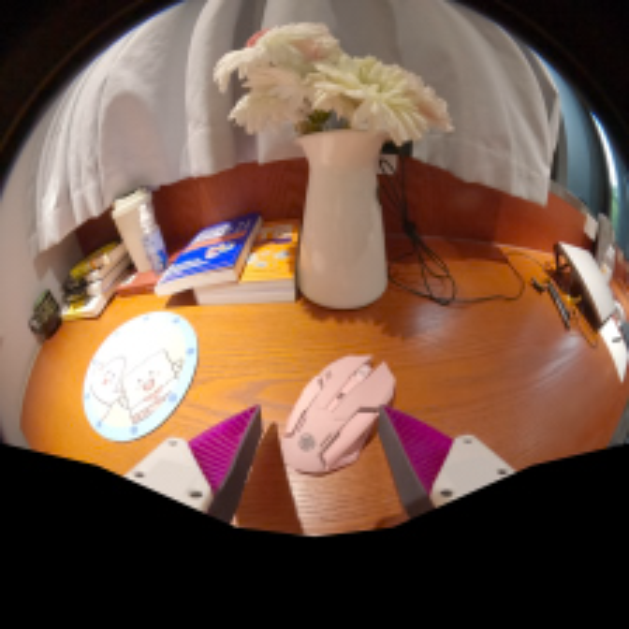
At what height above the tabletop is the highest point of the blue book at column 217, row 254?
roughly 63mm

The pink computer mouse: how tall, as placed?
roughly 40mm

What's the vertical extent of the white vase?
roughly 209mm

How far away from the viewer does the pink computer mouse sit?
roughly 169mm

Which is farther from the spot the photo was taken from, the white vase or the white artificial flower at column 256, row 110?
the white vase

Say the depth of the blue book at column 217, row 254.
roughly 342mm

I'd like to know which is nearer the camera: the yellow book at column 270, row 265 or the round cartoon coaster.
the round cartoon coaster

